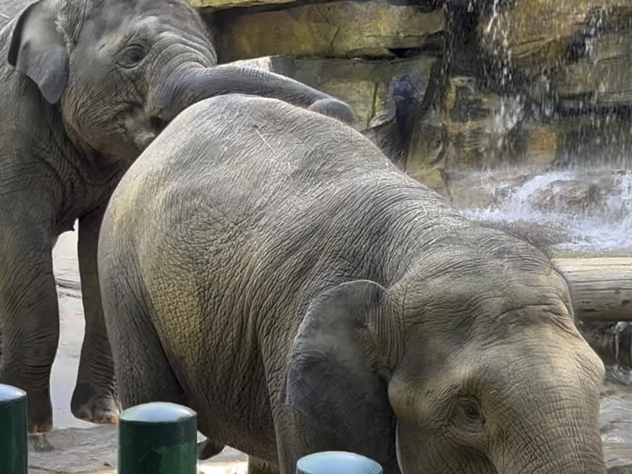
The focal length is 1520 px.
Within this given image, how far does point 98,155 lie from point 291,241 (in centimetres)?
202

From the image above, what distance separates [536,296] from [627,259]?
4.99 metres

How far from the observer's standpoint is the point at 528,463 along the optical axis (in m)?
2.72

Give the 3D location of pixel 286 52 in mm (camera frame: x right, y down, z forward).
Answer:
(-252, -1571, 13002)

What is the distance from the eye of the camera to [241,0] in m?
12.7

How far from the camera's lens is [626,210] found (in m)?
12.0

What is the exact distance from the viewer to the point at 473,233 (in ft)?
10.2

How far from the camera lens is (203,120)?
405 cm

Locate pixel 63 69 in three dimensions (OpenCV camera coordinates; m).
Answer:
(-0.86, -0.57, 5.14)

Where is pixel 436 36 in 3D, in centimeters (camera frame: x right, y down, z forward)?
(102, -169, 1290)

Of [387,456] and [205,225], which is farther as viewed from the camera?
[205,225]

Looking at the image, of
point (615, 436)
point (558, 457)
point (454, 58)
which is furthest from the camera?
point (454, 58)

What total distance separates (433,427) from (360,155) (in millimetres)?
923

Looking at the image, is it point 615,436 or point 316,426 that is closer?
point 316,426

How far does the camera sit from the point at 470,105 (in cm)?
1285

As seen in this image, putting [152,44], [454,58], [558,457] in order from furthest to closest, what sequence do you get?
[454,58], [152,44], [558,457]

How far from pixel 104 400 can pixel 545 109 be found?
26.4ft

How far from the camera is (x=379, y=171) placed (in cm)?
354

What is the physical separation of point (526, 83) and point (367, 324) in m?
10.2

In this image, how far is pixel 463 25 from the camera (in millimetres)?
13007

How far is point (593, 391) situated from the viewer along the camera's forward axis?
282 centimetres

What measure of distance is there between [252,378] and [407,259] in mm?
618
